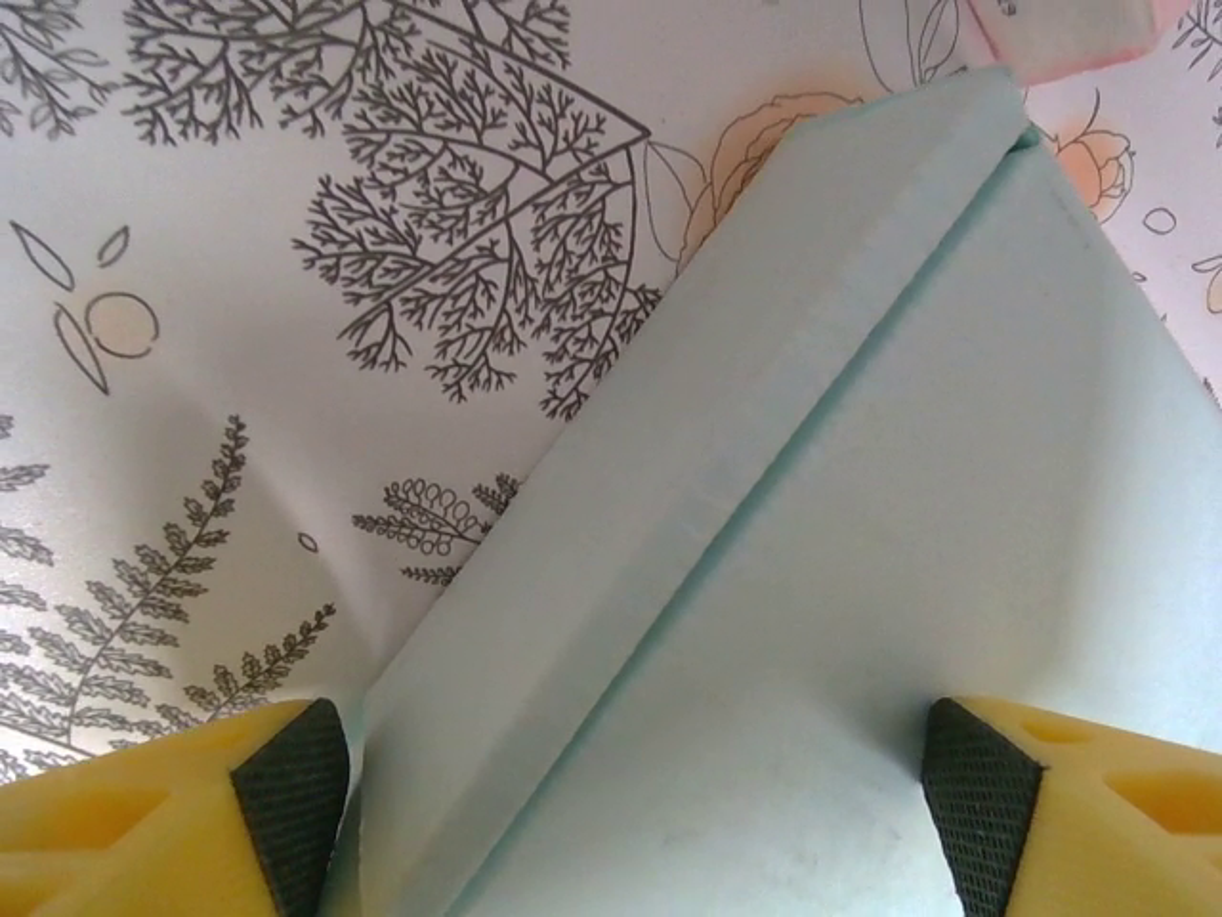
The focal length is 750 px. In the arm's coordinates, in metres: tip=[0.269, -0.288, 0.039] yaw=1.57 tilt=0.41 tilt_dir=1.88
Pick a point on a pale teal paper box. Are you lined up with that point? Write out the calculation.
Pale teal paper box: at (898, 463)
Spot straight below the gripper: (631, 732)
Gap right in the picture ≈ 0.027 m
Gap up in the picture ≈ 0.035 m
Picture right, in the arm's axes = (cos(yaw), sin(yaw)) = (cos(1.57), sin(1.57)) = (0.001, 1.000)
Picture up, in the arm's axes = (-sin(yaw), cos(yaw)) = (-1.000, 0.001)
Move = gap right · picture right + gap up · picture up = 0.027 · (0.001, 1.000) + 0.035 · (-1.000, 0.001) = (-0.035, 0.027) m
Target = tip + move = (0.269, -0.288) + (-0.035, 0.027) = (0.234, -0.261) m
Distance to move = √((-0.035)² + 0.027²) = 0.044 m
Lined up (within 0.02 m)? 0.044 ≥ 0.02, so no
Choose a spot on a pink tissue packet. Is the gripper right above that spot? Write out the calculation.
Pink tissue packet: at (1051, 39)
Spot straight below the gripper: (631, 732)
Gap right in the picture ≈ 0.083 m
Gap up in the picture ≈ 0.086 m
Picture right, in the arm's axes = (cos(yaw), sin(yaw)) = (cos(1.57), sin(1.57)) = (0.001, 1.000)
Picture up, in the arm's axes = (-sin(yaw), cos(yaw)) = (-1.000, 0.001)
Move = gap right · picture right + gap up · picture up = 0.083 · (0.001, 1.000) + 0.086 · (-1.000, 0.001) = (-0.086, 0.083) m
Target = tip + move = (0.269, -0.288) + (-0.086, 0.083) = (0.183, -0.205) m
Distance to move = √((-0.086)² + 0.083²) = 0.120 m
Lined up (within 0.02 m)? 0.120 ≥ 0.02, so no
